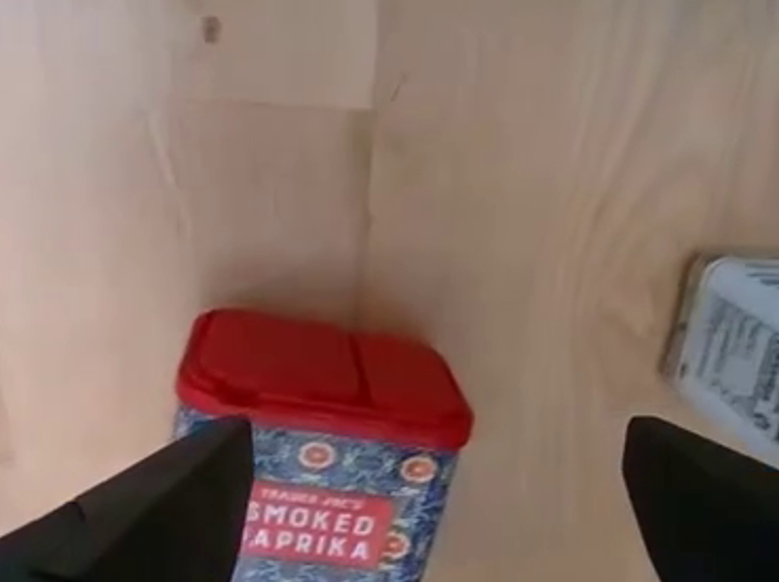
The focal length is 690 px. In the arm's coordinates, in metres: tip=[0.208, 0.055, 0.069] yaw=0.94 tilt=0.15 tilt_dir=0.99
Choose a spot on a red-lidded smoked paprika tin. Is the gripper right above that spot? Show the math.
Red-lidded smoked paprika tin: at (347, 395)
Where the gripper would land: (372, 306)
Gap right in the image: about -0.011 m
Gap up in the image: about -0.007 m
Image right, in the arm's axes = (cos(yaw), sin(yaw)) = (cos(0.94), sin(0.94)) = (0.590, 0.808)
Image up, in the arm's axes = (-sin(yaw), cos(yaw)) = (-0.808, 0.590)
Move = gap right * image right + gap up * image up = -0.011 * (0.590, 0.808) + (-0.007) * (-0.808, 0.590) = (-0.001, -0.013) m
Goal = tip + move = (0.208, 0.055) + (-0.001, -0.013) = (0.207, 0.042) m
Distance to move = sqrt((-0.001)^2 + (-0.013)^2) = 0.013 m
Lined up (within 0.02 m)? 0.013 < 0.02, so yes
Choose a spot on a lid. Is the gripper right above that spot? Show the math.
Lid: at (300, 374)
Where the gripper would land: (372, 306)
Gap right in the image: about -0.021 m
Gap up in the image: about -0.004 m
Image right, in the arm's axes = (cos(yaw), sin(yaw)) = (cos(0.94), sin(0.94)) = (0.590, 0.808)
Image up, in the arm's axes = (-sin(yaw), cos(yaw)) = (-0.808, 0.590)
Move = gap right * image right + gap up * image up = -0.021 * (0.590, 0.808) + (-0.004) * (-0.808, 0.590) = (-0.009, -0.019) m
Goal = tip + move = (0.208, 0.055) + (-0.009, -0.019) = (0.199, 0.036) m
Distance to move = sqrt((-0.009)^2 + (-0.019)^2) = 0.021 m
Lined up (within 0.02 m)? 0.021 >= 0.02, so no
